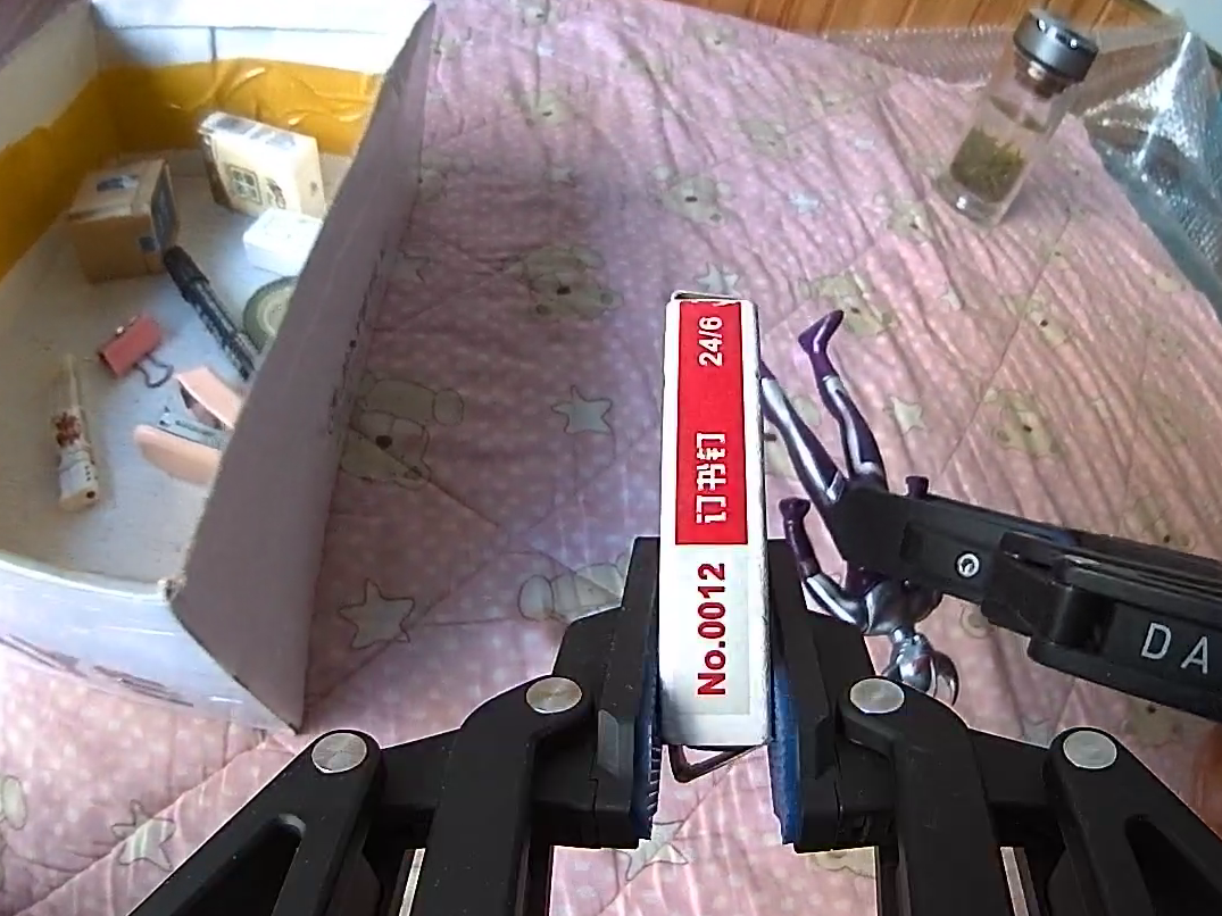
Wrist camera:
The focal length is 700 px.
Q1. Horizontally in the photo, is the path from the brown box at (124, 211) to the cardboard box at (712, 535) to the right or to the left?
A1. right

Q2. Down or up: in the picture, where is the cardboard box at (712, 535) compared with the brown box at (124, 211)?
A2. down

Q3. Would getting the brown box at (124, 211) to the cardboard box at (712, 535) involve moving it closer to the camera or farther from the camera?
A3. closer

